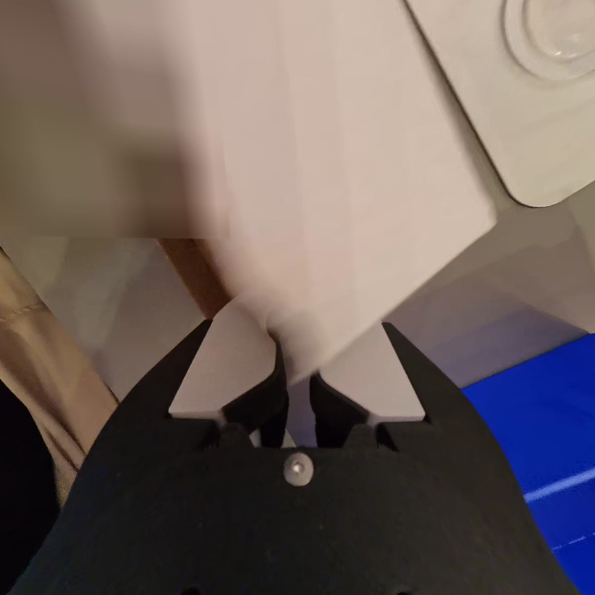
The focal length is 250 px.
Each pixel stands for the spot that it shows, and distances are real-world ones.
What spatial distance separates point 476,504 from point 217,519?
48 mm

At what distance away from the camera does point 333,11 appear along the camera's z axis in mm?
67

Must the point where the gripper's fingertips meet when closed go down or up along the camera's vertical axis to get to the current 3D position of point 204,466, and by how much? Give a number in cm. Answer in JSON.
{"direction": "down", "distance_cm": 4.4}

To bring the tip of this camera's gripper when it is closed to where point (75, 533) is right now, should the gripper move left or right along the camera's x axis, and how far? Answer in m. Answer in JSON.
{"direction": "left", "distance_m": 0.039}

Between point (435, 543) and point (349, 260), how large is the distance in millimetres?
63

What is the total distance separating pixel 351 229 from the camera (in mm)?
75

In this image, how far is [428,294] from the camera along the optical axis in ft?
0.683

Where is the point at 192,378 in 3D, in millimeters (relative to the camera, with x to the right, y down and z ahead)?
(-30, 23, 71)

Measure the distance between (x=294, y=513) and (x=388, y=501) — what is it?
17 mm

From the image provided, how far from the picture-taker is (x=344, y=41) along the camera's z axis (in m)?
0.178

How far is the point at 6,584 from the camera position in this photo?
0.584 ft

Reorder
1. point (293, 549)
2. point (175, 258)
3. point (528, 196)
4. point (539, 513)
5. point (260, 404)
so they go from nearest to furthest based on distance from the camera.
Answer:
point (293, 549) < point (260, 404) < point (175, 258) < point (528, 196) < point (539, 513)

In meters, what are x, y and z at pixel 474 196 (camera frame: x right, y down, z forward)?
(0.143, -0.082, 0.202)

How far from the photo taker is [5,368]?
209 millimetres

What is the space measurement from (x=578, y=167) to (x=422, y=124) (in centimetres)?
21.6

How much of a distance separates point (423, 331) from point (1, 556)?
1.171ft

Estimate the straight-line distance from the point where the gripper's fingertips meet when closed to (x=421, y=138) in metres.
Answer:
0.086

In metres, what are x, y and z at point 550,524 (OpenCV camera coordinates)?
(0.235, 0.211, 0.232)

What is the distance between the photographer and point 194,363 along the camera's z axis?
0.076 meters

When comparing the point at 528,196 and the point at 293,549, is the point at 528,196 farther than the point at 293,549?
Yes

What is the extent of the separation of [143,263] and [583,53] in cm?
35.9

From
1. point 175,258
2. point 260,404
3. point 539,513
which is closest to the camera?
point 260,404

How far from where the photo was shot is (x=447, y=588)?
37mm

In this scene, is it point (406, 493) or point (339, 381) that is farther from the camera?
point (339, 381)

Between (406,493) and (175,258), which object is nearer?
(406,493)

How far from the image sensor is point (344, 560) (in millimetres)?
39

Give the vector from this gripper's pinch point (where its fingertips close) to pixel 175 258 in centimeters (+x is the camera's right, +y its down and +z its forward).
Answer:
(-7.9, -1.5, 1.9)
